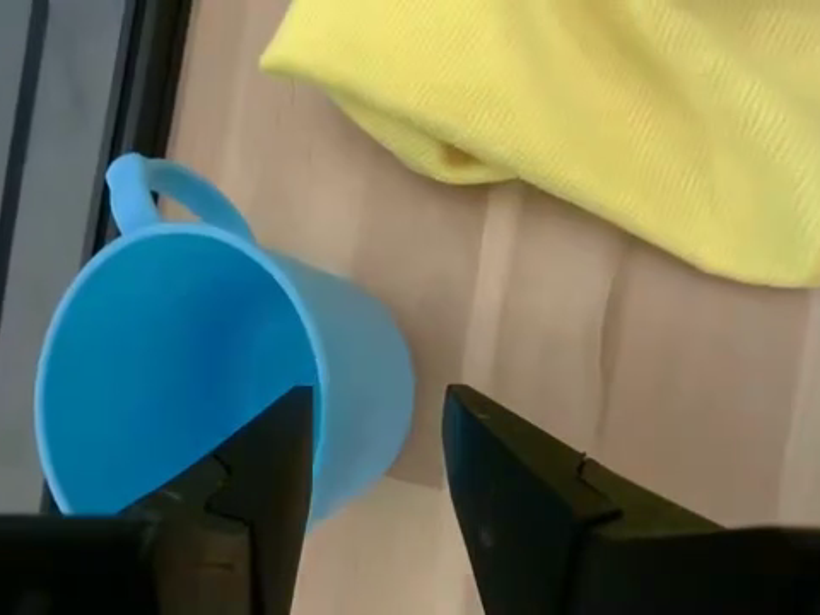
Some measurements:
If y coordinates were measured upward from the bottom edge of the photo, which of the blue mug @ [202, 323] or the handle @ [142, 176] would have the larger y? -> the handle
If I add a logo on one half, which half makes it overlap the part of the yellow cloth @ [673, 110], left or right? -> right
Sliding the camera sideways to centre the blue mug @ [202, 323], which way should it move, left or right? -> left
